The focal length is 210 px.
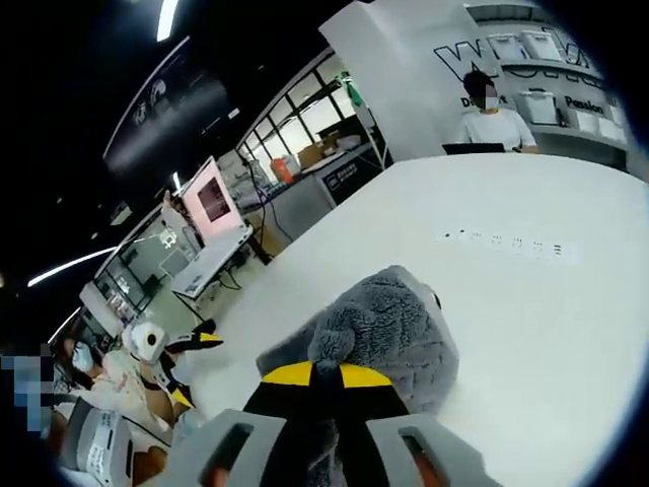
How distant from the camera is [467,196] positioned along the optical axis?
435 millimetres

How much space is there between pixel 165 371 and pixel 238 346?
0.579 feet

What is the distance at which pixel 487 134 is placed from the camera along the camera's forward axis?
2.810 ft

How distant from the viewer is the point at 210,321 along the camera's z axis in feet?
1.73

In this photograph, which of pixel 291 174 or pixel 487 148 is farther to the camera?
pixel 291 174

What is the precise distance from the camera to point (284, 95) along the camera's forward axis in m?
3.40

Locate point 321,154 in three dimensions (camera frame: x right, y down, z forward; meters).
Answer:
(-0.064, -1.423, 2.642)

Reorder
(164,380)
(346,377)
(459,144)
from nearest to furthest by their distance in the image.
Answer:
(346,377), (164,380), (459,144)

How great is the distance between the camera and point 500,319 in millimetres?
196

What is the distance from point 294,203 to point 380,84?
5.723 ft

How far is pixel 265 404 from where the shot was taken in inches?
2.50

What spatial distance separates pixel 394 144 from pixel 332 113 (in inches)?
66.87

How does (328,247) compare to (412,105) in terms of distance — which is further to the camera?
(412,105)

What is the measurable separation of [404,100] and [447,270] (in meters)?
2.40

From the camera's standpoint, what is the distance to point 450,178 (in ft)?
1.82

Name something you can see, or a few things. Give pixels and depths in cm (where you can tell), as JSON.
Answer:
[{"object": "pink screen", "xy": [211, 199], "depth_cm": 57.9}, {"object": "towel", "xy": [390, 326], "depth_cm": 10.6}, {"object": "seated person", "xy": [495, 120]}]

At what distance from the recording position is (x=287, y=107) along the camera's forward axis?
3619mm

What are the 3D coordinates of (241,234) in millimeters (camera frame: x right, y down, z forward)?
(-242, -71, 573)
